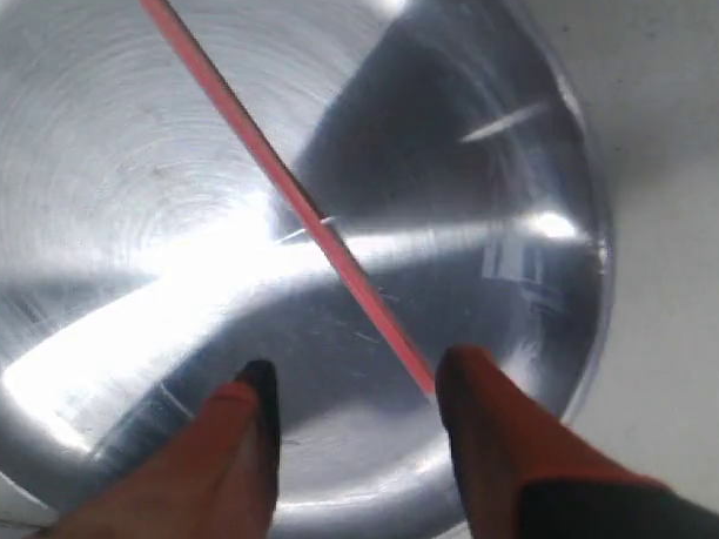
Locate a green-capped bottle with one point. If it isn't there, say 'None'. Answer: None
distance from camera to point <344, 63>? Answer: I'd say 173 mm.
Find a stick. Give the pixel, then the depth in millimeters. If it isn't there, say 'None'. Answer: <276, 177>, 190 mm
Is there a plate in this image? Answer: Yes
